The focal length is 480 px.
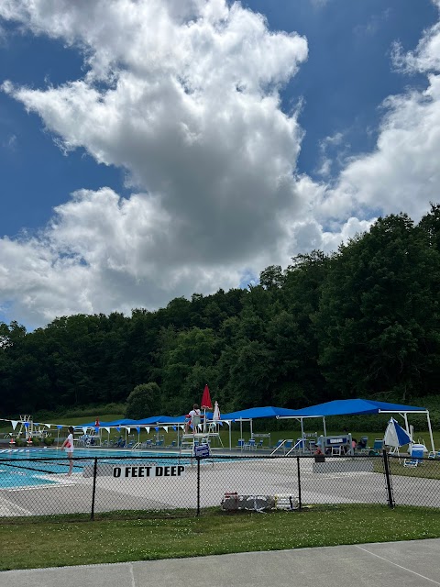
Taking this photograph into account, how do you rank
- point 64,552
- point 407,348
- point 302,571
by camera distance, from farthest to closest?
point 407,348
point 64,552
point 302,571

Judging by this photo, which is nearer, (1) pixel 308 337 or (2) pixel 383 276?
(2) pixel 383 276

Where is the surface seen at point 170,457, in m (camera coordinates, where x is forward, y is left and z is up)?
(11.44, 1.17, -3.91)

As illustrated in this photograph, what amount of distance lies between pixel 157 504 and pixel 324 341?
36944 mm

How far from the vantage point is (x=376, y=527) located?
7.36 metres

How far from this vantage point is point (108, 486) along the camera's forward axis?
13266 millimetres

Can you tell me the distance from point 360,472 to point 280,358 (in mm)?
30755

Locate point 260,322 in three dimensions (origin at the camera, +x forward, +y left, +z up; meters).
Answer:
(52.12, -4.44, -3.14)

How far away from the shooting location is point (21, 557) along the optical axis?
6000 mm

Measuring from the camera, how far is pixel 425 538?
6.65 m

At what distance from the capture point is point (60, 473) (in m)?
17.0

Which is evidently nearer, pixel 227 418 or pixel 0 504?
pixel 0 504

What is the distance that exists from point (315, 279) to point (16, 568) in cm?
5412

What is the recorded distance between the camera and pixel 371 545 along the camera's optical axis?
6309 mm

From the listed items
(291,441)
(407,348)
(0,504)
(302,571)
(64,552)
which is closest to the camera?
(302,571)

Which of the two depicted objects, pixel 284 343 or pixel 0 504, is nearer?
pixel 0 504

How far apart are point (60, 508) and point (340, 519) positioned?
5669mm

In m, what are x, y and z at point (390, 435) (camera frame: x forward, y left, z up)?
(17.19, -6.14, -5.09)

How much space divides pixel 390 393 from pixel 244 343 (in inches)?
638

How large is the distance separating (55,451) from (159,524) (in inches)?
1205

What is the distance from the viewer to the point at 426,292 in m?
41.4

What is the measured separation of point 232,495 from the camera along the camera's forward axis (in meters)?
9.37

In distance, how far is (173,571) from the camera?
5.29 meters
